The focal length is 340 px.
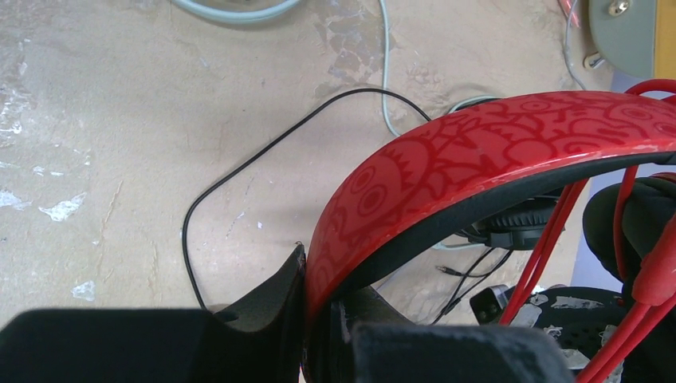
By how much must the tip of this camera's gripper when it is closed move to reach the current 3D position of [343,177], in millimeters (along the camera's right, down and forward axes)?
(8, -44, 231)

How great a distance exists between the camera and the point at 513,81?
1.597 ft

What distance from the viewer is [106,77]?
0.26 metres

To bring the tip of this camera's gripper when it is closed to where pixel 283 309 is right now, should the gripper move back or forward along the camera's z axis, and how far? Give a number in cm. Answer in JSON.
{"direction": "back", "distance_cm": 6.5}

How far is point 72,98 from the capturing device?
0.25m

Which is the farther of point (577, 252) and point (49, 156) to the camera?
point (577, 252)

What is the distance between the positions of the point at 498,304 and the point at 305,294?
0.30m

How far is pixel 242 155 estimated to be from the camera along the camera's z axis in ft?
1.05

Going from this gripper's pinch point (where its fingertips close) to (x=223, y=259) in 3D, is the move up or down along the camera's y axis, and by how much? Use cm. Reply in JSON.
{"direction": "down", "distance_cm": 3.8}

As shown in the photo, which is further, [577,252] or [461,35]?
[577,252]

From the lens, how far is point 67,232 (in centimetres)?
26.7

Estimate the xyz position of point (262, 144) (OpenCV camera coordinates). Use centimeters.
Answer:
(-7.7, -4.9, 32.9)

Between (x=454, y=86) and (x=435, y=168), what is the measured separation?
0.40 meters

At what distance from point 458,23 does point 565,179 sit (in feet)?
1.36

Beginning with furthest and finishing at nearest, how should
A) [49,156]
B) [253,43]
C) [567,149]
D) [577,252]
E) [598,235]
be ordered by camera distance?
[577,252] > [253,43] > [49,156] > [598,235] > [567,149]

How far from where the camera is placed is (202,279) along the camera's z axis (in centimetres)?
32.4

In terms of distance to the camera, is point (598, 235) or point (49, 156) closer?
point (598, 235)

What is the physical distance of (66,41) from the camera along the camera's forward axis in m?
0.25

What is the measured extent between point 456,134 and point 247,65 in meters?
0.27

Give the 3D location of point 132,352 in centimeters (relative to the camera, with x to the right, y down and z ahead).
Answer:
(-2.0, 1.5, 3.2)

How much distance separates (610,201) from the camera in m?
0.12

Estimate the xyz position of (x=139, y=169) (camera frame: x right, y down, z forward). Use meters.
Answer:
(-0.169, -0.021, 0.283)

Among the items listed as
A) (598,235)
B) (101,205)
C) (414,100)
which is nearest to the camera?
(598,235)

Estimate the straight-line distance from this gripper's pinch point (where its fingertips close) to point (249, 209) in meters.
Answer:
0.20

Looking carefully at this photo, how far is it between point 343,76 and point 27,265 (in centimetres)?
31.5

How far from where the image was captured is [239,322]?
0.227 feet

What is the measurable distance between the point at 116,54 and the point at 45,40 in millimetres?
42
